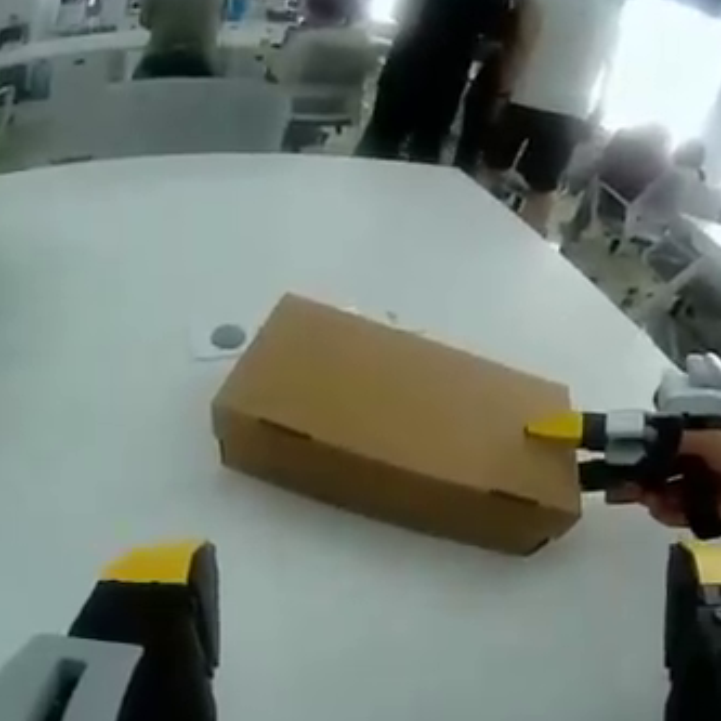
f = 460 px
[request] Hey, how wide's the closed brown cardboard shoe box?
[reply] 17 centimeters.
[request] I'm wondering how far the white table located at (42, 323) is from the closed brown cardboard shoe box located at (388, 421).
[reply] 44 centimeters.
